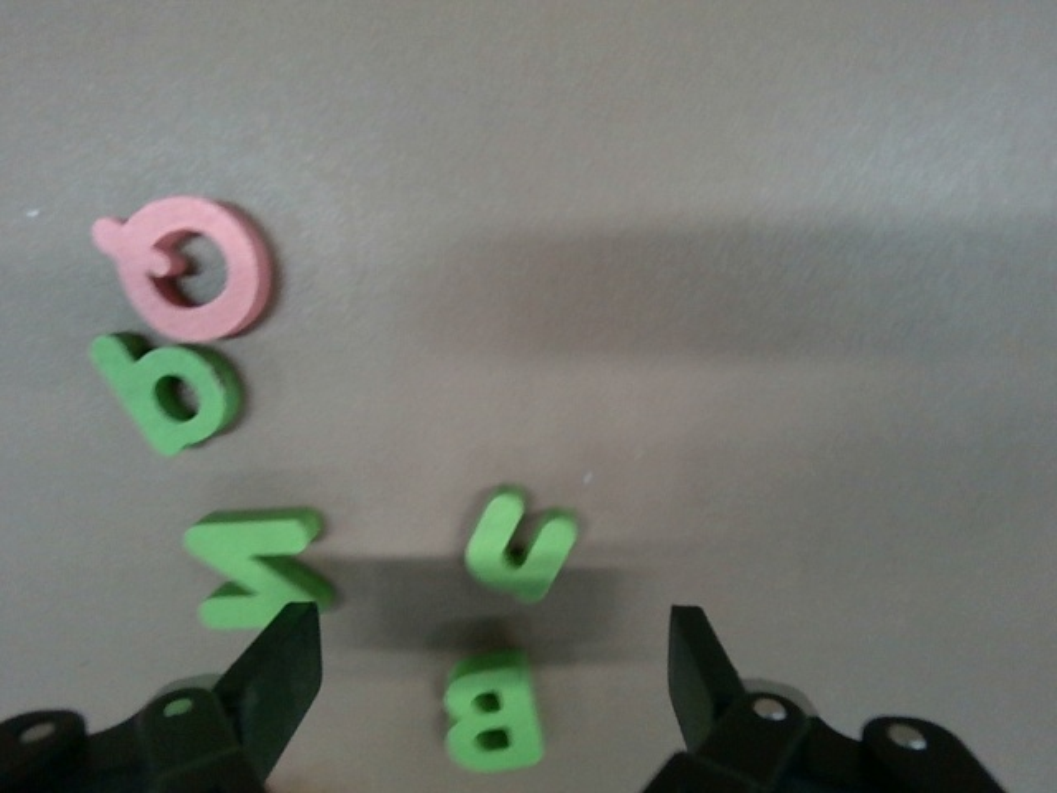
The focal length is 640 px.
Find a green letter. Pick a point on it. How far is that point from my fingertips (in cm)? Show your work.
Where the fingertips would meet: pixel (493, 645), depth: about 16.4 cm
Green letter: pixel (489, 702), depth: about 17.4 cm
Ahead = object depth - fingertip depth = 17.4 - 16.4 = 1.0 cm
Right of the fingertips: about -0.2 cm
Down from the fingertips: about 2.0 cm
Straight-line distance = sqrt(ahead^2 + right^2 + down^2) = sqrt(1.0^2 + (-0.2)^2 + 2.0^2) = 2.2 cm
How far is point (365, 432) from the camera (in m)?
0.162
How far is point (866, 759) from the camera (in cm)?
9.9
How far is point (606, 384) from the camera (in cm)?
15.8
